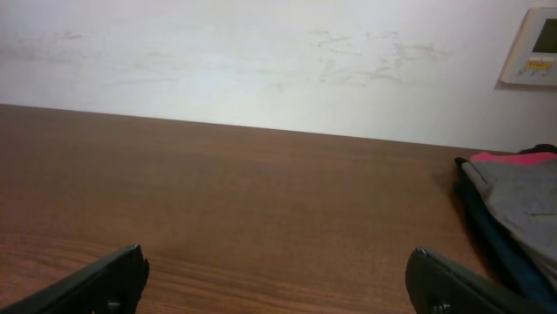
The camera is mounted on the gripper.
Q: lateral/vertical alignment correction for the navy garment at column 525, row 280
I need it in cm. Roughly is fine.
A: right by 25 cm, down by 16 cm
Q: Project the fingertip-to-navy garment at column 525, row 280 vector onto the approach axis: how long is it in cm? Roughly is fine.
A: 13 cm
